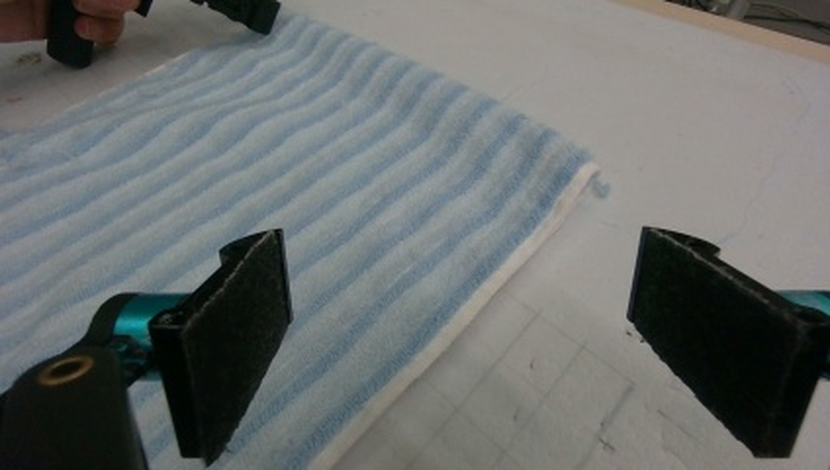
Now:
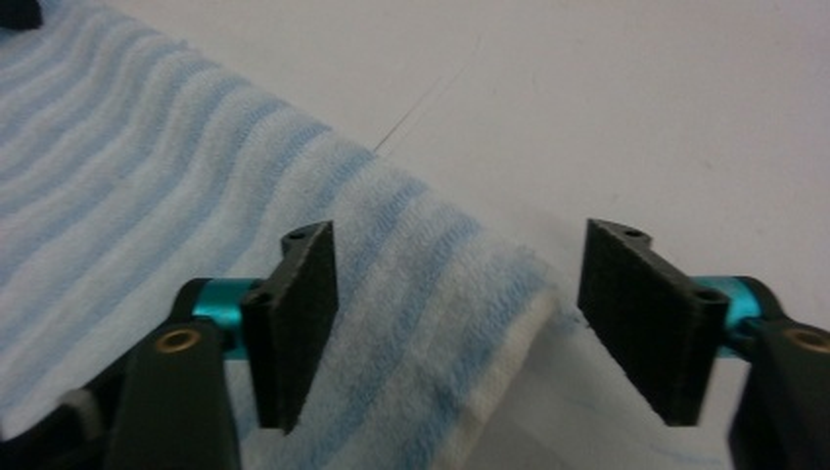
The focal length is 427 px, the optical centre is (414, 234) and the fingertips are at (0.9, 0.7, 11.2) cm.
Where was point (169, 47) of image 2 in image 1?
[368, 43]
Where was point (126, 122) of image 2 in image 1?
[341, 78]
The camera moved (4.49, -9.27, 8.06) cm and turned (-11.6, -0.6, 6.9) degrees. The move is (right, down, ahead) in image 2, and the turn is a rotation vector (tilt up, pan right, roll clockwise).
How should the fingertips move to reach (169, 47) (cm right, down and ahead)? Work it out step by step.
Match in image 1: (368, 43)
Lens distortion: small
With the camera's turn undone = (368, 43) rotated by (11.6, 0.6, -6.9) degrees = (336, -64)
Shift in x = 336 - 169 = 167 px
Pixels from centre = 336 - 414 = -78 px
Depth = (focal length * move right - pixels from centre * move ahead) / shift = (427 * 4.49 - (-78) * 8.06) / 167 = (1917.23 - (-628.68)) / 167 = 2545.91 / 167 = 15.2 cm
Right of the camera ≈ -8.8 cm
Down from the camera ≈ -6.8 cm
From the fingertips = (right, down, depth) - fingertips = (-8.8, -6.8, 15.2) - (0.9, 0.7, 11.2) = (-9.7, -7.5, 4.0) cm
If I closed now, would that point be between the fingertips? no
